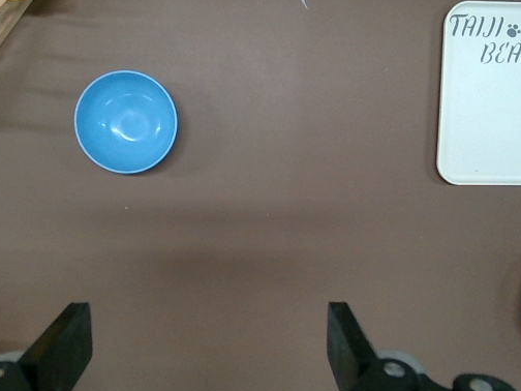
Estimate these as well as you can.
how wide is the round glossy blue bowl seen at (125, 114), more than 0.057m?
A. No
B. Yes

B

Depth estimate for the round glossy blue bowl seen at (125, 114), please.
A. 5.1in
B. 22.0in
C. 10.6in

B

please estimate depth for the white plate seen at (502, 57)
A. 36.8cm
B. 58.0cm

B

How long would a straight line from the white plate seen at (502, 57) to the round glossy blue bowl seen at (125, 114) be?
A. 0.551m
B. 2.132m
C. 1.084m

A

